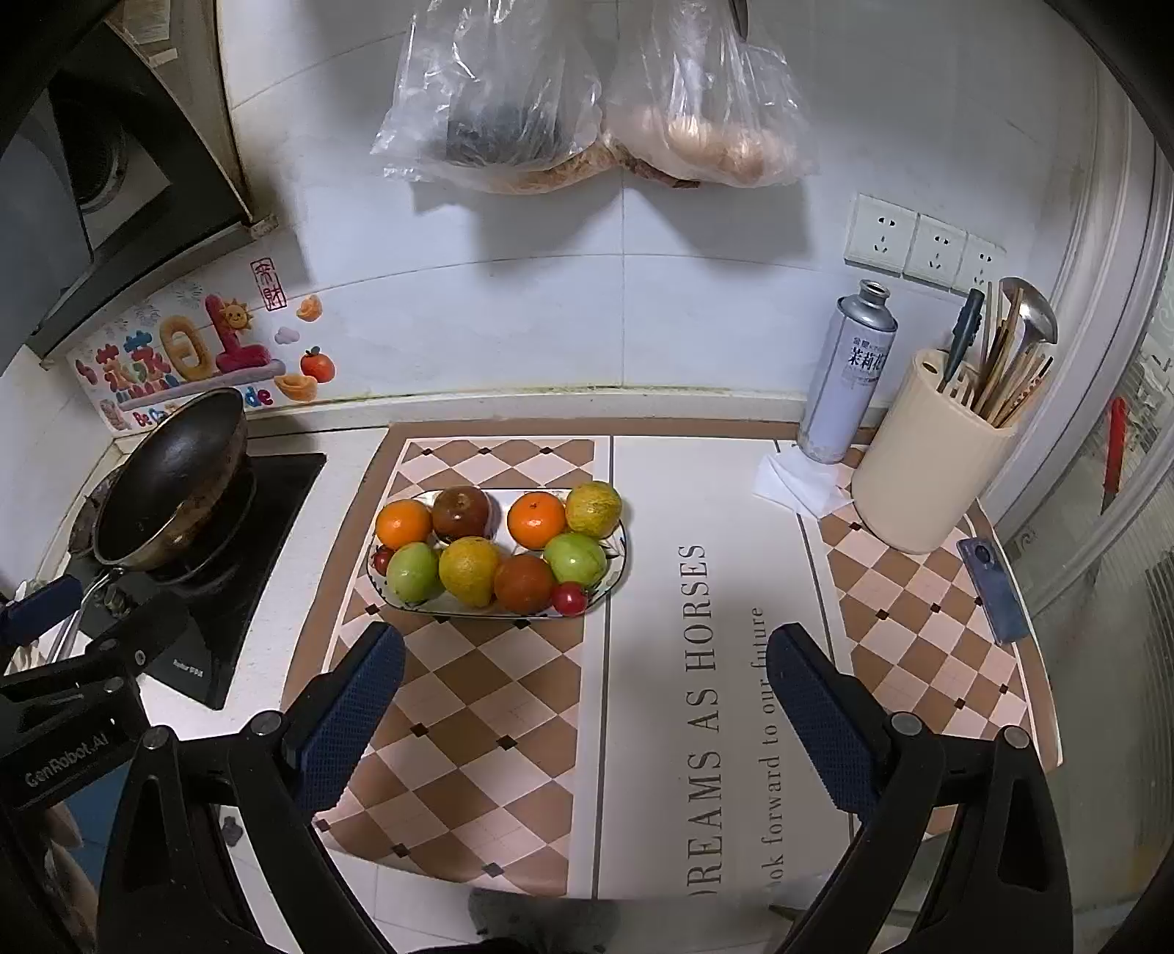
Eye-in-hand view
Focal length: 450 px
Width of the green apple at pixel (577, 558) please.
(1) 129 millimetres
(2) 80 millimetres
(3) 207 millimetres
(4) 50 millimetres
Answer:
4
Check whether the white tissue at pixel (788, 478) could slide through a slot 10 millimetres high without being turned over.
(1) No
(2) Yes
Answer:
1
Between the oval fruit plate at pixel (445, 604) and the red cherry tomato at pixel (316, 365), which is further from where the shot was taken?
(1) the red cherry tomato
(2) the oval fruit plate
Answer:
1
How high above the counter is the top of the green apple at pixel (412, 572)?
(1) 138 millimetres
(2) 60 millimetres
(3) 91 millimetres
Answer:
2
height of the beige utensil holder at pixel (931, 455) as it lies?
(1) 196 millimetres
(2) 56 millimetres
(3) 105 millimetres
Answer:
1
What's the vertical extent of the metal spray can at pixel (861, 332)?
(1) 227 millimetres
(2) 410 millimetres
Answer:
1
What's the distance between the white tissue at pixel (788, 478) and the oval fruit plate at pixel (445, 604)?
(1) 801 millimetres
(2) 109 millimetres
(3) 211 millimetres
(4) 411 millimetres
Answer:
4
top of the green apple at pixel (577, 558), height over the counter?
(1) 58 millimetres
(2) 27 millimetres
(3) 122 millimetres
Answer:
1
